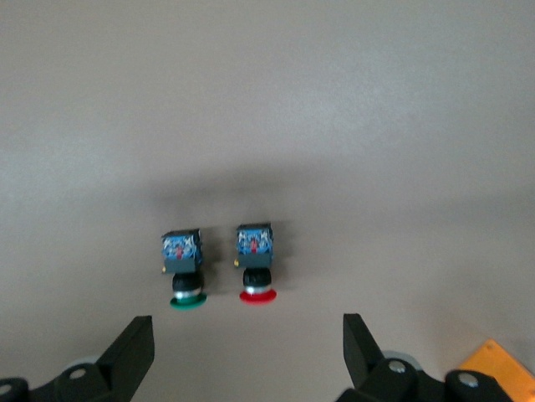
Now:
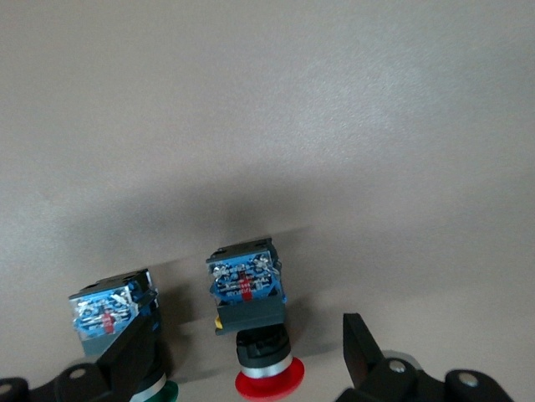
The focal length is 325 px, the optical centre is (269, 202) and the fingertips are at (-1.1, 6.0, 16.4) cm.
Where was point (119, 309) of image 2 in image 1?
[186, 247]
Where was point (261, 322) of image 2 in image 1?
[258, 265]
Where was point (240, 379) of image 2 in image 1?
[242, 294]
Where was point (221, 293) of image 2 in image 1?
[241, 247]
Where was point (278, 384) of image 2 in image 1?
[262, 298]
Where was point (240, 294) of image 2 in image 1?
[250, 249]
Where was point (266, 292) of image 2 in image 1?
[263, 250]
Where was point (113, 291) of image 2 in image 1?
[184, 237]
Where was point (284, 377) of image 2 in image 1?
[265, 295]
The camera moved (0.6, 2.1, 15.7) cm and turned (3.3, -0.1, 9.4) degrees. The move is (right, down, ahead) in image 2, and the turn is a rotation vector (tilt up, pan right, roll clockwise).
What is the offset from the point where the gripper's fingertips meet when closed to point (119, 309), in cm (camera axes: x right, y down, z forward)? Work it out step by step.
Match in image 1: (186, 247)
Lens distortion: small
With the camera's turn undone = (186, 247) rotated by (-3.3, 0.1, -9.4) degrees = (196, 279)
Shift in x = 196 - 119 = 77 px
Pixels from centre = 196 - 269 = -73 px
Depth = (focal length * move right - pixels from centre * move ahead) / shift = (325 * 0.6 - (-73) * 15.7) / 77 = (195 - (-1146.1)) / 77 = 1341.1 / 77 = 17.4 cm
Right of the camera = (x - centre x) * depth / focal length = (119 - 269) * 17.4 / 325 = -8.0 cm
Down from the camera = (y - centre y) * depth / focal length = (309 - 202) * 17.4 / 325 = 5.7 cm
Offset = (right, down, depth) - fingertips = (-8.0, 5.7, 17.4) - (-1.1, 6.0, 16.4) = (-6.9, -0.3, 1.0) cm
Between the fingers? no
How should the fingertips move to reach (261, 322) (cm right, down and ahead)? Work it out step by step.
Match in image 1: (258, 265)
Lens distortion: small
With the camera's turn undone = (258, 265) rotated by (-3.3, 0.1, -9.4) degrees = (271, 286)
Shift in y = 286 - 322 = -36 px
Pixels from centre = 286 - 202 = 84 px
Depth = (focal length * move down - pixels from centre * move ahead) / shift = (325 * 2.1 - 84 * 15.7) / (-36) = (682.5 - 1318.8) / (-36) = -636.3 / (-36) = 17.7 cm
Right of the camera = (x - centre x) * depth / focal length = (261 - 269) * 17.7 / 325 = -0.4 cm
Down from the camera = (y - centre y) * depth / focal length = (322 - 202) * 17.7 / 325 = 6.5 cm
Offset = (right, down, depth) - fingertips = (-0.4, 6.5, 17.7) - (-1.1, 6.0, 16.4) = (0.7, 0.5, 1.3) cm
Between the fingers? maybe
